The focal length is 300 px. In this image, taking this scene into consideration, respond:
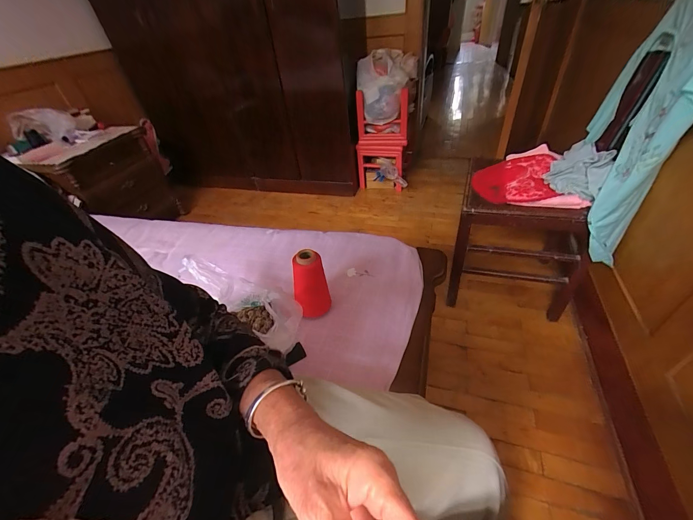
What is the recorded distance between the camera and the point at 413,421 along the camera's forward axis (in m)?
0.411

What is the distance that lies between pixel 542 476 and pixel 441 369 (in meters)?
0.358

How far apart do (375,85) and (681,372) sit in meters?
1.483

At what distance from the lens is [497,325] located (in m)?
1.089

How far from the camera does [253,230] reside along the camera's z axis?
0.977 m

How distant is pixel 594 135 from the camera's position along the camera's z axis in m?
0.888

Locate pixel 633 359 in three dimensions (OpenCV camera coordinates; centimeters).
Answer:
(76.2, 26.4, 78.3)

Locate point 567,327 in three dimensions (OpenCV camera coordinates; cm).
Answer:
(74.8, 22.9, 99.8)

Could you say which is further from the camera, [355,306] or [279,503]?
[355,306]

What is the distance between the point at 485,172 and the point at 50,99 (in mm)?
1971

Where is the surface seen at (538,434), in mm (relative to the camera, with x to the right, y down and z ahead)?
(540, 491, 832)

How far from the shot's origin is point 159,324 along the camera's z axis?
23.0 cm

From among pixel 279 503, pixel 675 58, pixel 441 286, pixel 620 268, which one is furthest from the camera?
pixel 441 286

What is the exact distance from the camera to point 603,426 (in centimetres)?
80.2

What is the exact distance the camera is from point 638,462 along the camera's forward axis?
28.54 inches

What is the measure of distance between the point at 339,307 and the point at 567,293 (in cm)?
80.9

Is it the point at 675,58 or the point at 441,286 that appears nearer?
the point at 675,58

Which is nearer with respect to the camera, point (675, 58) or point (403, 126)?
point (675, 58)

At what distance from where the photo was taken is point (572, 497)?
2.377ft

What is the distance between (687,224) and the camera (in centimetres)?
65.2

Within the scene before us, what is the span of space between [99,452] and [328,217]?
1554 mm

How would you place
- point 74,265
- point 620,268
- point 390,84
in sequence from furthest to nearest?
point 390,84 → point 620,268 → point 74,265

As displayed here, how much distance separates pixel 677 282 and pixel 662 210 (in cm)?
19.3
